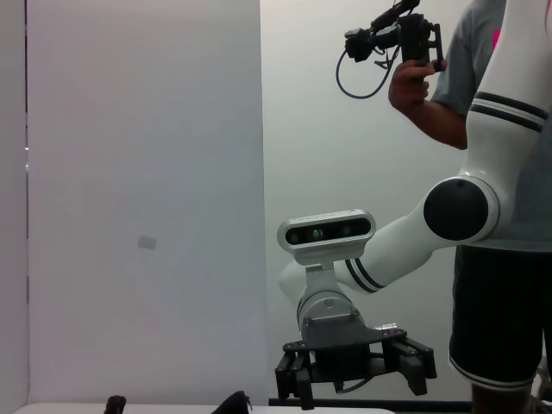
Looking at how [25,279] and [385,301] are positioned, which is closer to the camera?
[25,279]

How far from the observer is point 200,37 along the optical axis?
87.8 cm

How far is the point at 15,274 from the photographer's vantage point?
0.817 metres

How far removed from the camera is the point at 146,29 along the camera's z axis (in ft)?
2.849

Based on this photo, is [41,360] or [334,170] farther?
[334,170]

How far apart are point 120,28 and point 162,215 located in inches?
12.26

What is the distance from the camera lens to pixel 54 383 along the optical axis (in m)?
0.853

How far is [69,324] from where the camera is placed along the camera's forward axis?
0.855m

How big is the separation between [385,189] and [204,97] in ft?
2.816

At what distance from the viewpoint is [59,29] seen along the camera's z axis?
85.2cm

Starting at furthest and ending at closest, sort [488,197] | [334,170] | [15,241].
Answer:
[334,170] > [15,241] > [488,197]

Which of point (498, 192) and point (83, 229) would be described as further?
point (83, 229)

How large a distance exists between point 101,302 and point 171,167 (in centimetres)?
24.7

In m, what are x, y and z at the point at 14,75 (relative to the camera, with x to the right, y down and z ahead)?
(-0.396, -0.208, 0.821)

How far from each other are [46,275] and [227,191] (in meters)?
0.319

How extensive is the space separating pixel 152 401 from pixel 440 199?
0.569m

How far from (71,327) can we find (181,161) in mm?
322

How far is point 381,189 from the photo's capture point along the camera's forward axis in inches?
62.46

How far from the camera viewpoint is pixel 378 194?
158.5 cm

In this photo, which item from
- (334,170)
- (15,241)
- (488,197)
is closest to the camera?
(488,197)

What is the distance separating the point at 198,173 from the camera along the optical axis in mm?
877

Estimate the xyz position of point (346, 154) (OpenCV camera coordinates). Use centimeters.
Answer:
(22.6, -16.3, 155.9)

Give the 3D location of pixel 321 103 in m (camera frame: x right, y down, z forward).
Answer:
(0.150, -0.313, 1.545)
